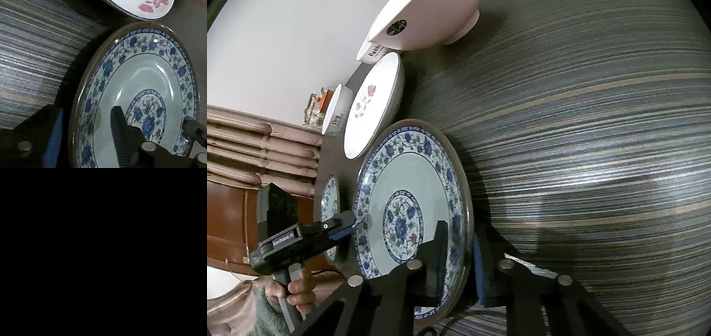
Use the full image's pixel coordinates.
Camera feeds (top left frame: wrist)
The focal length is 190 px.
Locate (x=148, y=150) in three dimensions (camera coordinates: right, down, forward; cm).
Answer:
(2.1, 3.2, 8.3)

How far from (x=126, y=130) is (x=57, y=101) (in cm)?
6.1

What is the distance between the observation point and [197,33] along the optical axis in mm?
305

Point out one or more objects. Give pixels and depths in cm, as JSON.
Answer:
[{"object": "dark striped table", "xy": [5, 21], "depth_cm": 10.9}]

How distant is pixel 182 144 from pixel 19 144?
0.682ft

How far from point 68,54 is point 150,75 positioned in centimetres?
8.7

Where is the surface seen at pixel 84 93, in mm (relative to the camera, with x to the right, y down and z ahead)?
(-12, 6, 117)

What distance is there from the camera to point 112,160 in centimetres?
15.8

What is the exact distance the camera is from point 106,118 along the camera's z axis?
0.151m

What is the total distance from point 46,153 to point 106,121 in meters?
0.079

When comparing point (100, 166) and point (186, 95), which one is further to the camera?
point (186, 95)

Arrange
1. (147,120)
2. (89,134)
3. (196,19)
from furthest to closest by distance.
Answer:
1. (196,19)
2. (147,120)
3. (89,134)

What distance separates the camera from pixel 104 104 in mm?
148

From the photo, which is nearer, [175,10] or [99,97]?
[99,97]

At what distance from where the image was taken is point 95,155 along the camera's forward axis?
142 mm

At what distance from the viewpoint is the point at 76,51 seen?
147mm

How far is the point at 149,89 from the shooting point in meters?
0.186

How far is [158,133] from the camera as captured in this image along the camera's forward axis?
19.9 centimetres
